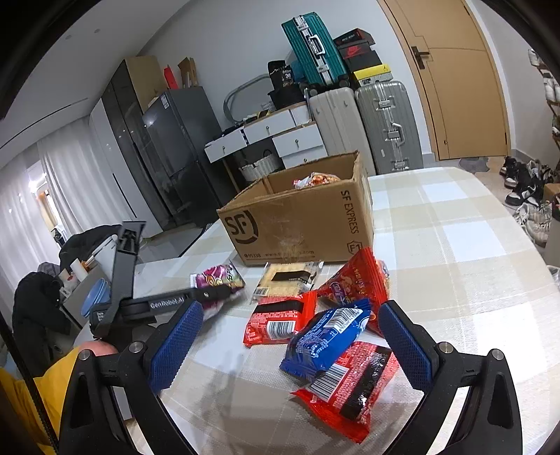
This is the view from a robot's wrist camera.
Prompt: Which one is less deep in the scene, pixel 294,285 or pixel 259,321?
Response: Pixel 259,321.

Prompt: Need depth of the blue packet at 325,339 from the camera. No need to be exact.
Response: 14 centimetres.

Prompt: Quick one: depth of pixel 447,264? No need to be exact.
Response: 19 centimetres.

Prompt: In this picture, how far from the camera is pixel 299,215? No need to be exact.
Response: 24 centimetres.

